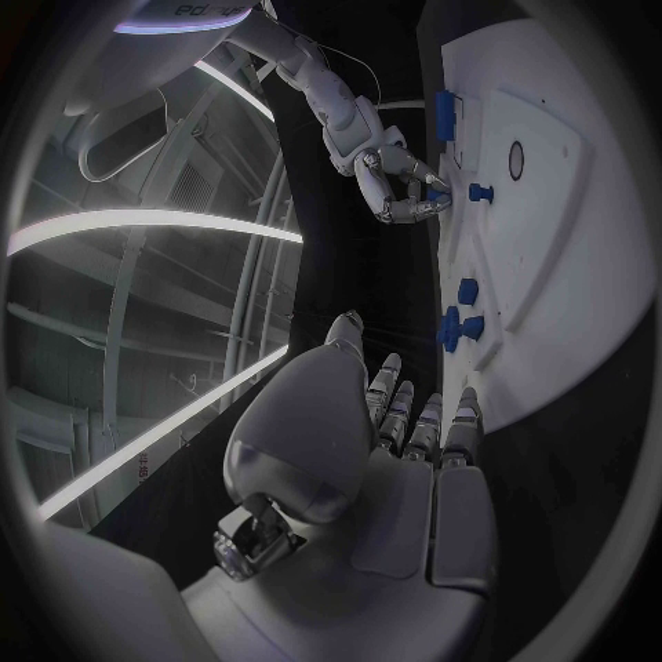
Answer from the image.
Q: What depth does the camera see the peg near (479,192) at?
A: 0.102 meters
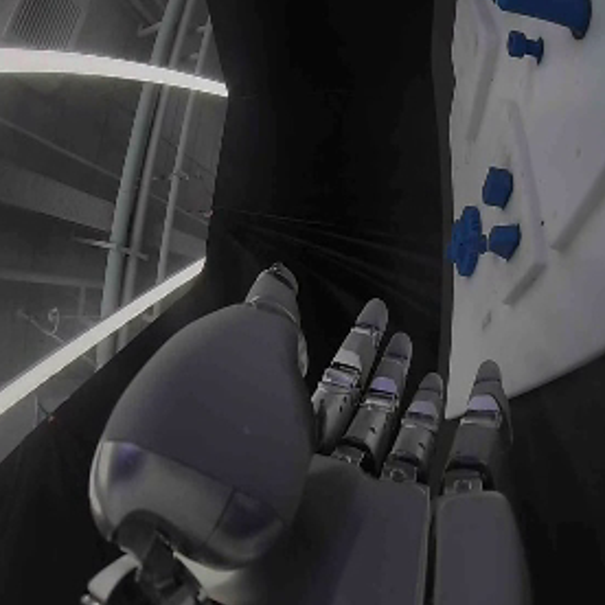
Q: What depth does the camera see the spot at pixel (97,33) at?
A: 1.808 meters
